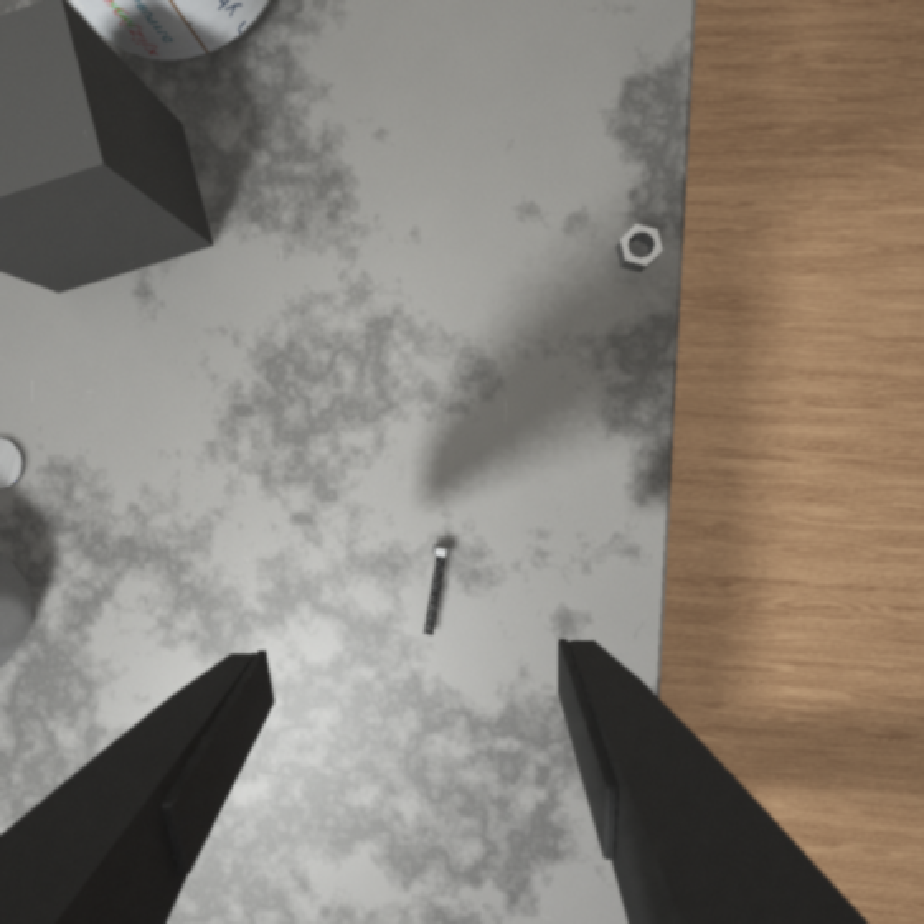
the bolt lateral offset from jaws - Right: 0.1 in.
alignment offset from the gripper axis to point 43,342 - Left: 6.0 in, then up: 2.9 in.
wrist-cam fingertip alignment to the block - Left: 3.6 in, then up: 4.9 in.
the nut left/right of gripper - Right.
